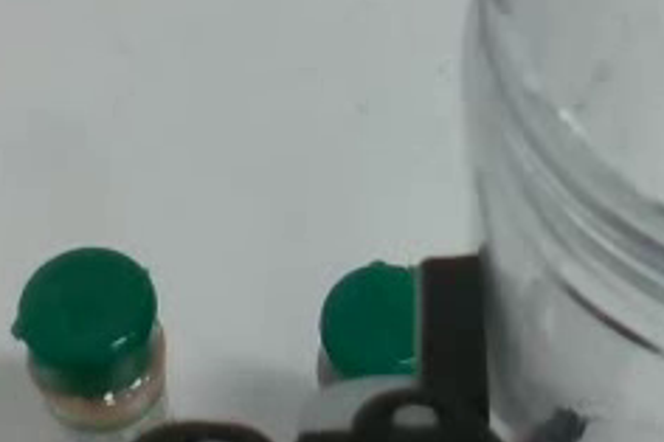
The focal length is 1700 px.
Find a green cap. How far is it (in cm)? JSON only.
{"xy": [83, 325], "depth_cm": 45.2}
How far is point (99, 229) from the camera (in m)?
0.585
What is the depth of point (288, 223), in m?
0.592
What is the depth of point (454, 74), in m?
0.632
